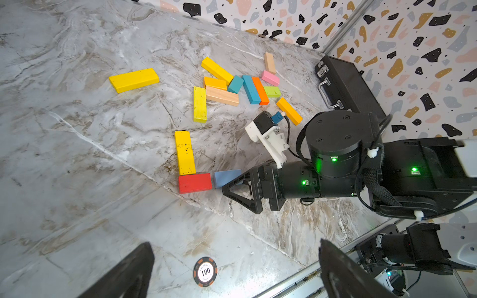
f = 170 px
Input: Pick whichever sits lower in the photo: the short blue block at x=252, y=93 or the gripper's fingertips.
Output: the gripper's fingertips
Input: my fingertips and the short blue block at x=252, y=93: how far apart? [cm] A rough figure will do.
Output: 44
